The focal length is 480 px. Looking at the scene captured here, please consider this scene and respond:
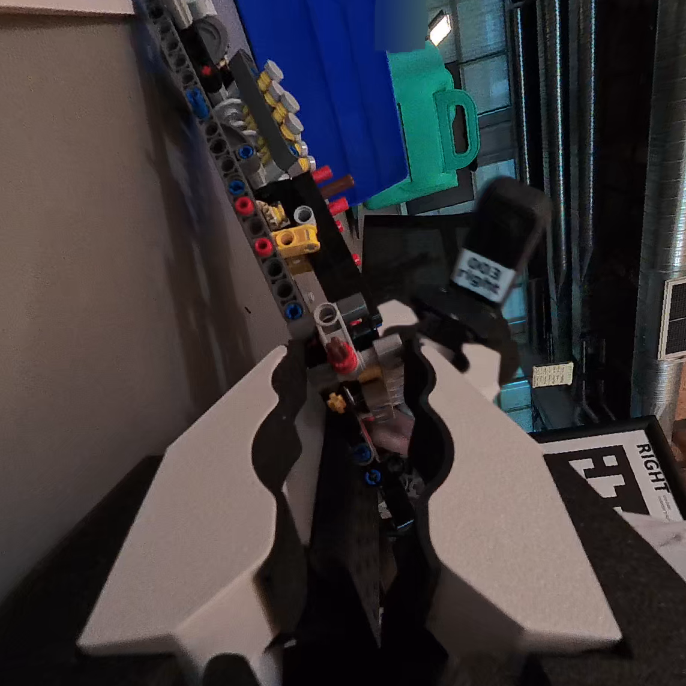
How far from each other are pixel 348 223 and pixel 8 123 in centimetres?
75.6

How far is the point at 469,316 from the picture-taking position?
0.326 meters

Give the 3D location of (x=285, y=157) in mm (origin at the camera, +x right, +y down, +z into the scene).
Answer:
(-21, -68, 196)

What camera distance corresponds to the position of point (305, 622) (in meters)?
0.219

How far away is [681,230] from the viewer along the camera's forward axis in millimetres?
3485

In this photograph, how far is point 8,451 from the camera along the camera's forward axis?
0.102m

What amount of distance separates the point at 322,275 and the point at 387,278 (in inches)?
49.39

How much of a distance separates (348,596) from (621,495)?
27.05 inches

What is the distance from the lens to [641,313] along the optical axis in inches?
158.13

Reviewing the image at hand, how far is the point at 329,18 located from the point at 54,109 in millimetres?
310

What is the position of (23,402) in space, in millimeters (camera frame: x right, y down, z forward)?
(-70, 14, 109)

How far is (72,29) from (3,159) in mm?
72

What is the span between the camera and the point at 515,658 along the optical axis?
0.058 meters

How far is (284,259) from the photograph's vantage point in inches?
7.14

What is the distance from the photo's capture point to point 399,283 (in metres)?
1.415

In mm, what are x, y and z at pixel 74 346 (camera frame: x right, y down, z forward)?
(-69, 2, 130)

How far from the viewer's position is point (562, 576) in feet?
0.217
